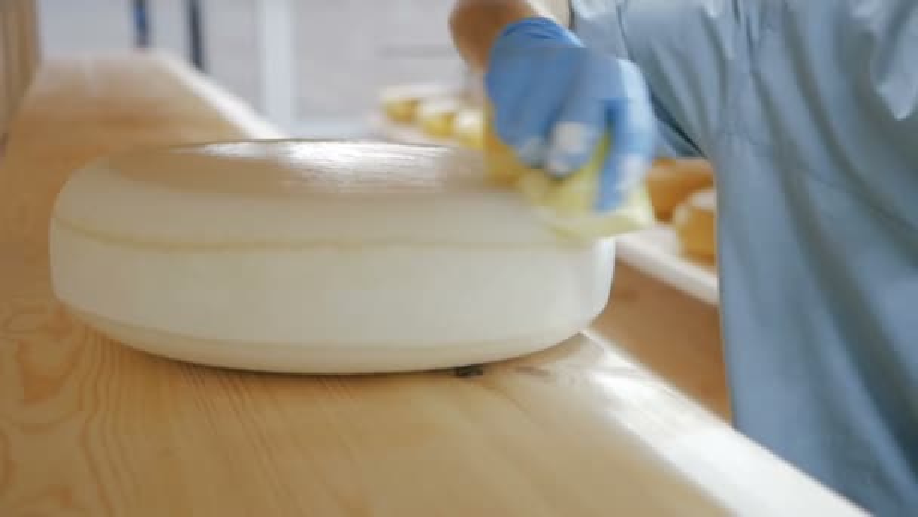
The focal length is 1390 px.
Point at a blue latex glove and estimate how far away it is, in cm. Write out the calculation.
Position in the image: (569, 106)
Edges: (497, 40), (643, 173)
Size in the image = √((643 - 497)² + (173 - 40)²) = 197 px
Physical size ≈ 12.0 cm
Depth = focal length · physical size / size in the image = 1390 · 12.0 / 197 = 84.7 cm
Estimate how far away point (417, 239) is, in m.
0.85
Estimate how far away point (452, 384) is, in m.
0.88
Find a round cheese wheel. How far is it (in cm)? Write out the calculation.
Position in the image: (317, 259)
Edges: (50, 241), (607, 277)
Size in the image = √((607 - 50)² + (277 - 241)²) = 558 px
Physical size ≈ 34.9 cm
Depth = focal length · physical size / size in the image = 1390 · 34.9 / 558 = 86.9 cm
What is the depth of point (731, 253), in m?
1.18
